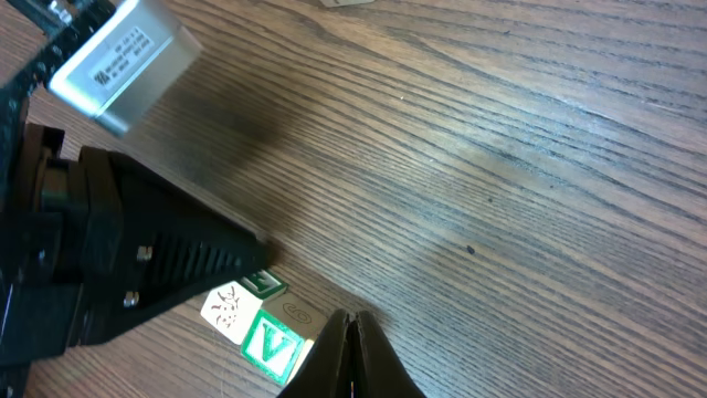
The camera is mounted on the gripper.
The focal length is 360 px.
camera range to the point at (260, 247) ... 7.3 inches
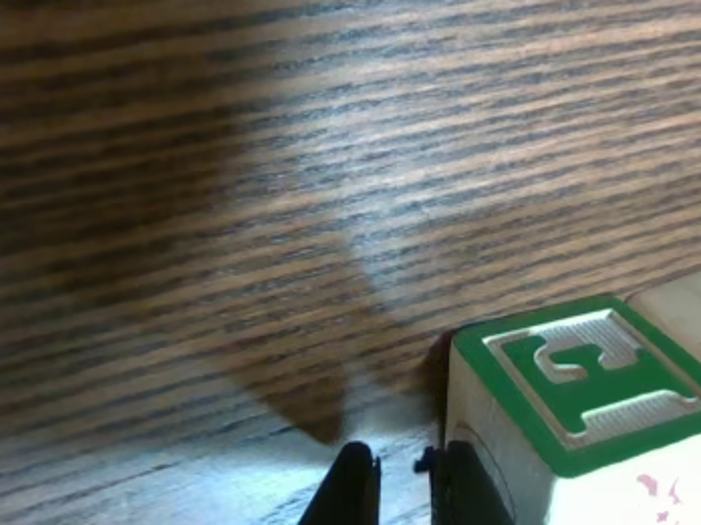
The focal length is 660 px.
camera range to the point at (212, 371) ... 3.4 inches
